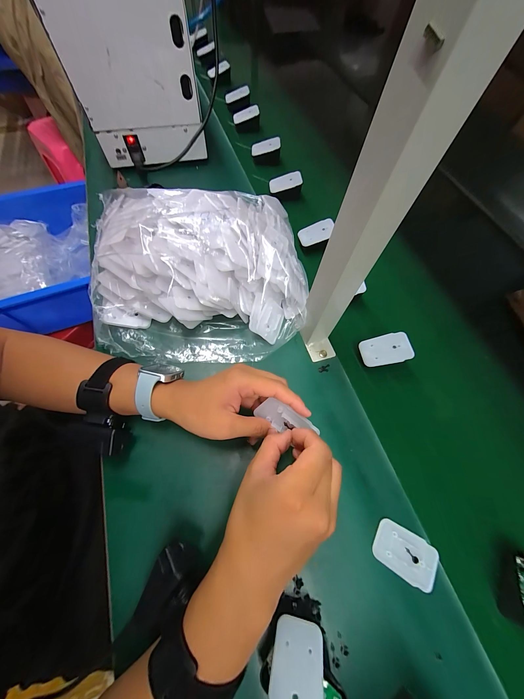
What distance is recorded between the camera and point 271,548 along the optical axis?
175 millimetres

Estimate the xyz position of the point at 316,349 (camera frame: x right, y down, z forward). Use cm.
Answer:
(8.3, 0.0, 37.8)

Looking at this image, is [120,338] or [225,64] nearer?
[120,338]

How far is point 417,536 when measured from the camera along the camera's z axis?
282 millimetres

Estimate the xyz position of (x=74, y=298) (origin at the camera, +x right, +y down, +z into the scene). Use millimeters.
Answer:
(-467, -127, 609)

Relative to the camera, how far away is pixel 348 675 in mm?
234

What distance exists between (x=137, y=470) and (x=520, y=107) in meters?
1.486

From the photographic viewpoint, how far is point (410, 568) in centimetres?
26.7

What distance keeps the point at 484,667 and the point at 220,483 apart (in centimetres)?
31.0

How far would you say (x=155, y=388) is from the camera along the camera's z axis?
27.3 centimetres

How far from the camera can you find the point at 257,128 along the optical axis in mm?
639

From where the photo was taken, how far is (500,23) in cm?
10.9

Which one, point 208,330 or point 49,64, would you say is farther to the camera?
point 49,64

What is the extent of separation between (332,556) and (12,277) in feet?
2.924

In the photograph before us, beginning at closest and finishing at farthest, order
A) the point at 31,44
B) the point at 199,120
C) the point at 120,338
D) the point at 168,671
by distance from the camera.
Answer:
the point at 168,671 < the point at 120,338 < the point at 199,120 < the point at 31,44

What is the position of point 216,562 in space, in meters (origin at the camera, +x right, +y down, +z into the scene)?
(-0.037, 0.176, 0.202)

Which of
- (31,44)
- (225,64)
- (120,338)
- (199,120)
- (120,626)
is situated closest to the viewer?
(120,626)

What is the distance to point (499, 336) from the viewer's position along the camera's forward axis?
0.436m

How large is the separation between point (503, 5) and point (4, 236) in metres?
0.971

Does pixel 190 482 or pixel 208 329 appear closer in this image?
pixel 190 482

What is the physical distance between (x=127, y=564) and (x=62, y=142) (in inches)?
60.53

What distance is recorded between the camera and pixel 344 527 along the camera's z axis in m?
0.284

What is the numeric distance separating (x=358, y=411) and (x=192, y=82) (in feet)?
2.152
